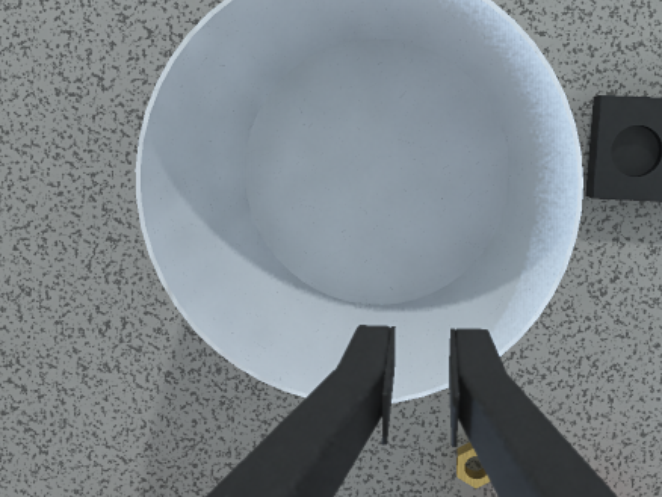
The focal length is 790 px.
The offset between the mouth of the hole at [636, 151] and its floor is 0.009m.
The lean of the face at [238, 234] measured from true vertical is 11°.
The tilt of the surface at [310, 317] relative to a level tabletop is 80°.
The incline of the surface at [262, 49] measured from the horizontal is 81°.
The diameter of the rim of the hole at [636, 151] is 0.031m.
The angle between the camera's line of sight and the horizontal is 79°.
